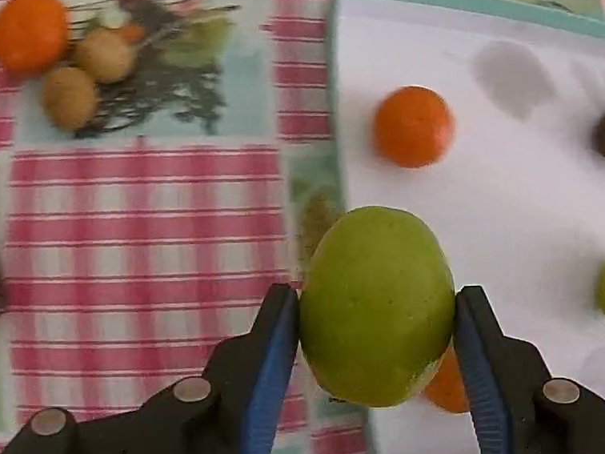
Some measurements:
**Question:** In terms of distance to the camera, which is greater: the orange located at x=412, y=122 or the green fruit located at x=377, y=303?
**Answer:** The orange

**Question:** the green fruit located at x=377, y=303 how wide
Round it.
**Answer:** 3 centimeters

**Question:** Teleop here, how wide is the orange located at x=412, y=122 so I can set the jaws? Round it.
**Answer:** 3 centimeters

